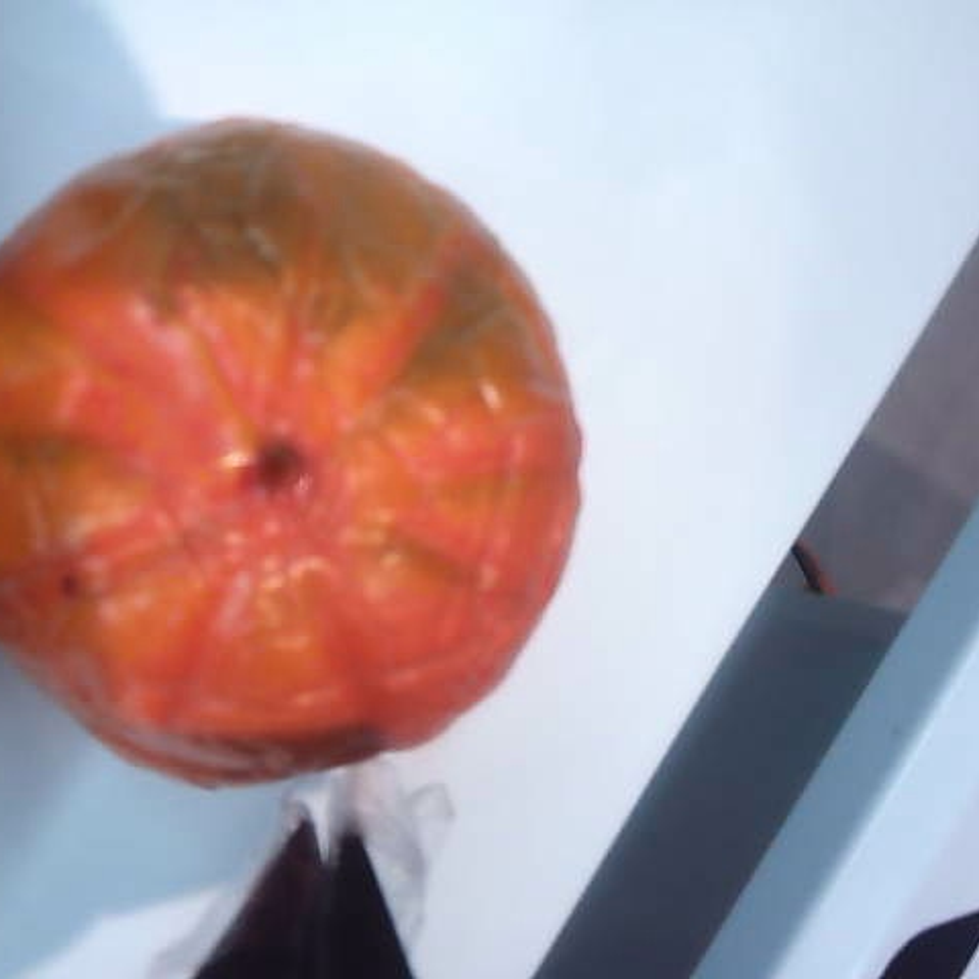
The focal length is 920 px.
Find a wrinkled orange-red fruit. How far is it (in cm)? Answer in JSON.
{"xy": [243, 429], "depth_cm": 7.6}
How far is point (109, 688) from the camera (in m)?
0.082
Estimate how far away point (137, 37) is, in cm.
12.9
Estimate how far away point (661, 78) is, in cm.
16.2
